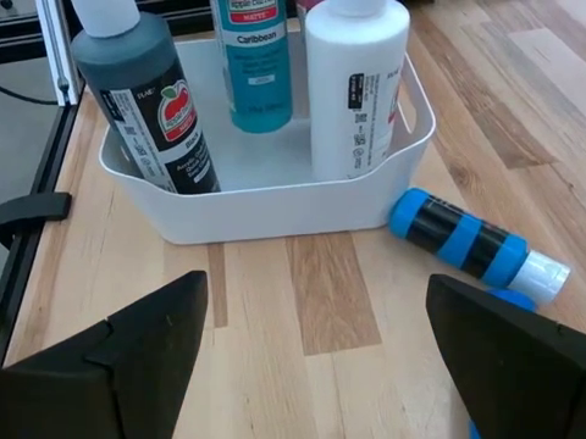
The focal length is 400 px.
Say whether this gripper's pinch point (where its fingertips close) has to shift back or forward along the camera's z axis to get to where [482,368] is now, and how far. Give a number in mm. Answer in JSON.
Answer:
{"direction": "back", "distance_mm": 27}

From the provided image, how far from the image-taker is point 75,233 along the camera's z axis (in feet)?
0.980

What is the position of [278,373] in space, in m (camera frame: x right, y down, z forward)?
(-0.008, 0.088, 0.226)

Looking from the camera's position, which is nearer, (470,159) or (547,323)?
(547,323)

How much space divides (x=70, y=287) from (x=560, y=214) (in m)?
0.345

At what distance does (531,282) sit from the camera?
0.224m

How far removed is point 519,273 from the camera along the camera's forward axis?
0.741 ft

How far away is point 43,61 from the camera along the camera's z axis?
46.5 centimetres

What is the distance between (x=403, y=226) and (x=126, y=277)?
0.190 m

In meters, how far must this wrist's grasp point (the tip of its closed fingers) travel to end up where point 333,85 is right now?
0.119

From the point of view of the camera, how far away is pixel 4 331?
0.833 ft

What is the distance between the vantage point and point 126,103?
19.7cm

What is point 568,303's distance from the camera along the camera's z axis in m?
0.240

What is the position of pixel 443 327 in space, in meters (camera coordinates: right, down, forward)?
(0.037, 0.027, 0.098)

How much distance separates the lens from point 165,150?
0.224 m

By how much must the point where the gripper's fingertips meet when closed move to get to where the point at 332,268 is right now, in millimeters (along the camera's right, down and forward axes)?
(19, 14, 156)

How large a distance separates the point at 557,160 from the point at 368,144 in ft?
0.614

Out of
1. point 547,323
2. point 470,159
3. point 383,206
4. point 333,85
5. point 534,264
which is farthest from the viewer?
point 470,159

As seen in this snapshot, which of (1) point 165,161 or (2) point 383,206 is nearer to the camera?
(1) point 165,161

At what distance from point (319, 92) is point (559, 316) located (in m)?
0.191

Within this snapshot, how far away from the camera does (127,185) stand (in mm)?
227

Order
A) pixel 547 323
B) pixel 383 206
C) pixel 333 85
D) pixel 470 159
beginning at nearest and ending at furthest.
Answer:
pixel 547 323 < pixel 333 85 < pixel 383 206 < pixel 470 159

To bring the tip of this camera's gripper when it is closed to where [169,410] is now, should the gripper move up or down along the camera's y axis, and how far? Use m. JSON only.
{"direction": "down", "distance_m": 0.021}

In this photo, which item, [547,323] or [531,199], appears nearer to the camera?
[547,323]

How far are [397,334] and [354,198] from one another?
8.5 centimetres

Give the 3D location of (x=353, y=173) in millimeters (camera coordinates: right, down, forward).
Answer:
(35, -27, 236)

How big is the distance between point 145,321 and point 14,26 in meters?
0.576
